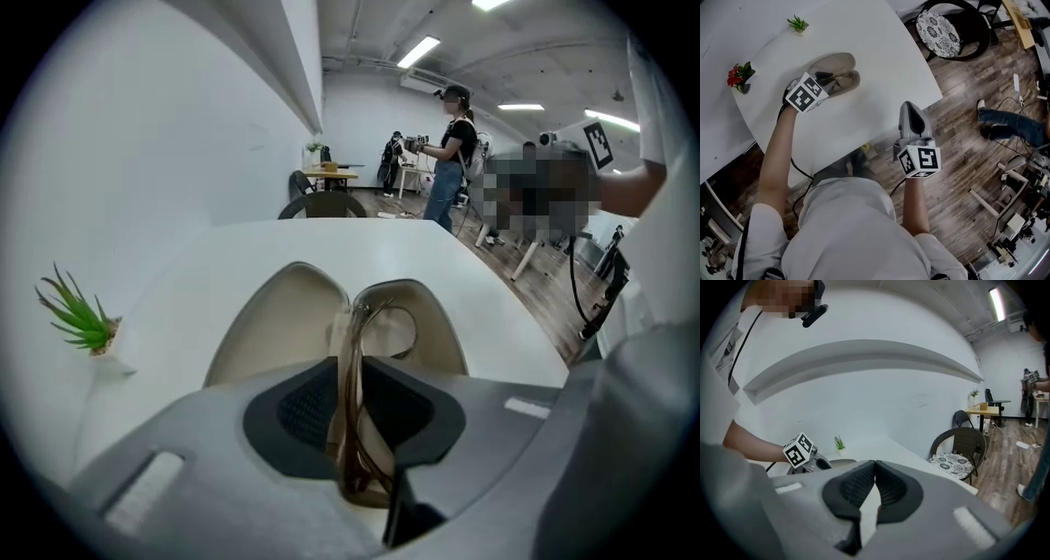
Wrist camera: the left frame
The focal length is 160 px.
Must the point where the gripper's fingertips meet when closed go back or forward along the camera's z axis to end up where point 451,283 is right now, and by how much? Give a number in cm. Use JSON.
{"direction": "forward", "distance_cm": 11.8}

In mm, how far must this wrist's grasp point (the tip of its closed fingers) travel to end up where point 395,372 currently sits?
39

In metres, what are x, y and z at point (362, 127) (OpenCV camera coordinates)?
(0.315, -3.803, 3.336)

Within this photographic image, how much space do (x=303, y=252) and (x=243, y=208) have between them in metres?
0.48

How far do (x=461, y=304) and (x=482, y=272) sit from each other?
10.8 cm

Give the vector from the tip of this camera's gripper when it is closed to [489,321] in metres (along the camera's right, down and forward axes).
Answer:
(0.174, 0.006, 0.064)

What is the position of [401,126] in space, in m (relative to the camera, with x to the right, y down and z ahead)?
(1.373, -3.999, 3.362)

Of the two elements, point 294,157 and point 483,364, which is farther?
point 294,157

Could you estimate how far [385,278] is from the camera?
230 mm

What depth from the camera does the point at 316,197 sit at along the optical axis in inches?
40.72

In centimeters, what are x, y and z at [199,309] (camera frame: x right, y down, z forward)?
(-19.5, 4.2, 16.7)

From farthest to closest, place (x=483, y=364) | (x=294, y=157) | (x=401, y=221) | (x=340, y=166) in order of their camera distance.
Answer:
(x=340, y=166) → (x=294, y=157) → (x=401, y=221) → (x=483, y=364)

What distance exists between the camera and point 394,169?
361.5cm

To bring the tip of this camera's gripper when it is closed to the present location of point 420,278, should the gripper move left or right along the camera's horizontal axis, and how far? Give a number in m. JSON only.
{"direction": "right", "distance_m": 0.095}

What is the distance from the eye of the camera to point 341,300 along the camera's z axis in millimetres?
175

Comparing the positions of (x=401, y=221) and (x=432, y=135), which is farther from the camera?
(x=432, y=135)

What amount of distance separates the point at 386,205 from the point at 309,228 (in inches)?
127.63

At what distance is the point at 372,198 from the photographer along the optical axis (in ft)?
11.75

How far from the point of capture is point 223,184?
0.39m

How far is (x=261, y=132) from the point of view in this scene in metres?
0.59

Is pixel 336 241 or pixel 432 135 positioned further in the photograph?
pixel 432 135

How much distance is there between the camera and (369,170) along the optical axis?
13.347ft

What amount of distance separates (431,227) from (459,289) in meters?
0.23

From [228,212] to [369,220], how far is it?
0.45 m

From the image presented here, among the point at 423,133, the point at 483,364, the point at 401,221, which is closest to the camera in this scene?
the point at 483,364

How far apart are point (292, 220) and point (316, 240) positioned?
13.2 centimetres

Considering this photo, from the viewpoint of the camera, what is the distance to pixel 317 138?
3154mm
